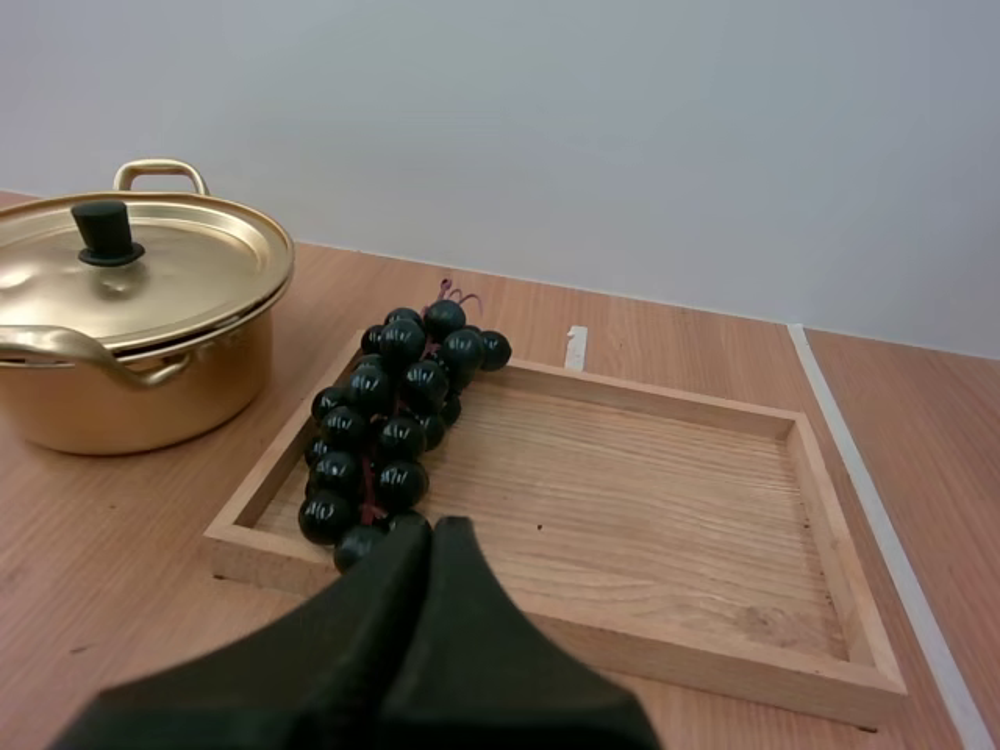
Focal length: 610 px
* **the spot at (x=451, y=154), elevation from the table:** 90 mm
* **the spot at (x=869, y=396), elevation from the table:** 0 mm
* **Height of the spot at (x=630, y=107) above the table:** 139 mm
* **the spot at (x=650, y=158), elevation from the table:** 108 mm
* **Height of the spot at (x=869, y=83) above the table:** 172 mm
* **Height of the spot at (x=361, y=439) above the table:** 47 mm
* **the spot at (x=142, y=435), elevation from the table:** 17 mm
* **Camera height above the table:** 221 mm
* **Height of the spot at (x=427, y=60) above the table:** 151 mm
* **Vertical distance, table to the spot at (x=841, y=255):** 61 mm
